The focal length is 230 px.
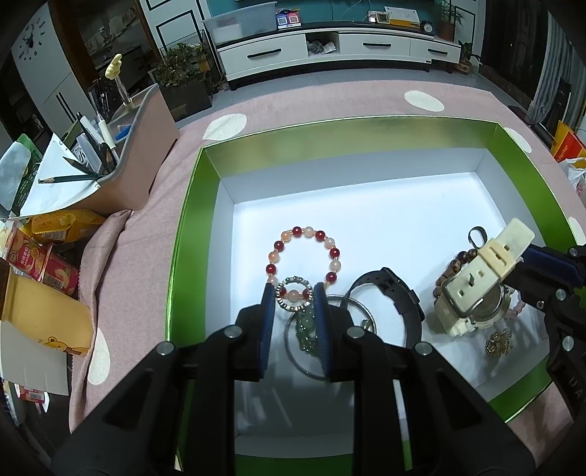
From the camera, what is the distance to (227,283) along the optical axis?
0.540 ft

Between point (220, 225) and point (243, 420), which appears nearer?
point (243, 420)

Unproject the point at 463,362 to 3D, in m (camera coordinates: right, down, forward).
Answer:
(0.124, 0.095, 0.107)

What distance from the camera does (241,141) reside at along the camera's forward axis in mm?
150

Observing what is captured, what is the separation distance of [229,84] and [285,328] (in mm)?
1753

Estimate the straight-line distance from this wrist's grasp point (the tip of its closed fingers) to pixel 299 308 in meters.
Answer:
0.022

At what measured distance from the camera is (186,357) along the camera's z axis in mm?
68

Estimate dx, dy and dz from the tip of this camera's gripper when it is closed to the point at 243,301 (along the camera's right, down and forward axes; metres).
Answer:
(-0.037, 0.017, 0.030)

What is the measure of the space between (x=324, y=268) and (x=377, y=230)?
0.177 feet

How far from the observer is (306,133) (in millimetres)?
150

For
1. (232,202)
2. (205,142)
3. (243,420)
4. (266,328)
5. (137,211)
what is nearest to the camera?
(266,328)

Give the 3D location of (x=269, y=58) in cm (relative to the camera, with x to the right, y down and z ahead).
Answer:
(-16.5, -120.1, 121.3)

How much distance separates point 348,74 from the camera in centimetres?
131.3

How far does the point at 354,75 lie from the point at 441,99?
1.357m

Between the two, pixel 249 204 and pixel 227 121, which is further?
pixel 227 121

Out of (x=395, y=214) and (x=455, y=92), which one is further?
(x=455, y=92)

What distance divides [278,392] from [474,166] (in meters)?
0.283

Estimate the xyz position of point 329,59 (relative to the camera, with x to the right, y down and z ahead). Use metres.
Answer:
(0.266, -1.256, 1.267)

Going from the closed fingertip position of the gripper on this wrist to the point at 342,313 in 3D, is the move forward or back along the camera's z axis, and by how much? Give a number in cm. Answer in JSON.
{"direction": "back", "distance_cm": 3.8}

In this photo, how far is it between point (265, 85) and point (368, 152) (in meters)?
1.568

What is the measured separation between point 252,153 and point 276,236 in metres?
0.070

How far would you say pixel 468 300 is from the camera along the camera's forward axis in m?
0.084

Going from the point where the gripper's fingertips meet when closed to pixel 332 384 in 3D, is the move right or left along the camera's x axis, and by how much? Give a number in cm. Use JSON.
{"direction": "right", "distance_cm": 2.6}

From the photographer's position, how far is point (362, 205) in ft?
0.618

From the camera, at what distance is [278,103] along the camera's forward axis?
0.999 ft

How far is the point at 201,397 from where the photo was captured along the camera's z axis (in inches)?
1.82

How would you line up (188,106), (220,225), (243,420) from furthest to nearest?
(188,106)
(220,225)
(243,420)
